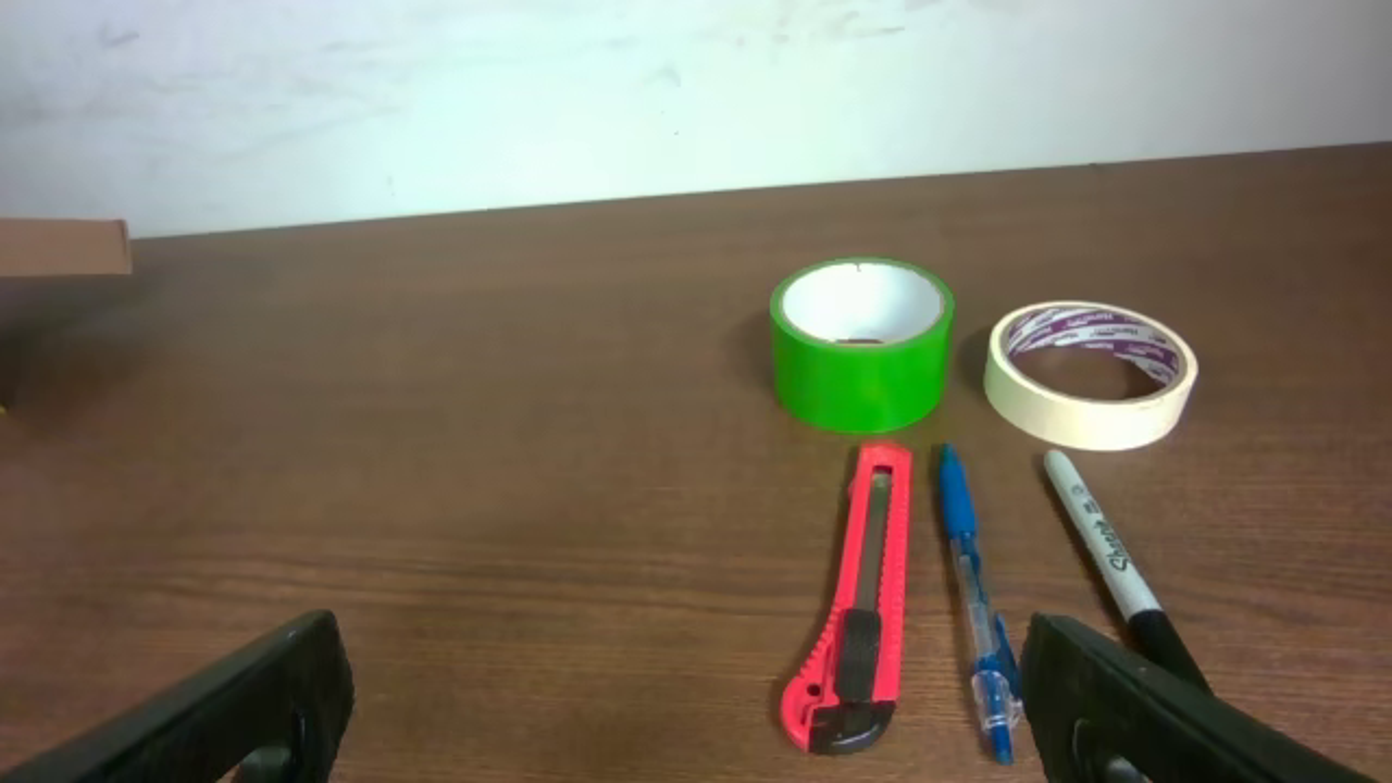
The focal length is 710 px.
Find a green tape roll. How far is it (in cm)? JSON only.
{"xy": [862, 307], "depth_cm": 39.7}
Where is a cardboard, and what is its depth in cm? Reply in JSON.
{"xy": [46, 246], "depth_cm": 53.9}
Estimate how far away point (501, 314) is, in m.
0.487
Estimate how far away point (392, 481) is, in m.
0.365
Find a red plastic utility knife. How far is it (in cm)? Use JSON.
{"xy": [842, 688], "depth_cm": 24.0}
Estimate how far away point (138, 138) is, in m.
0.626
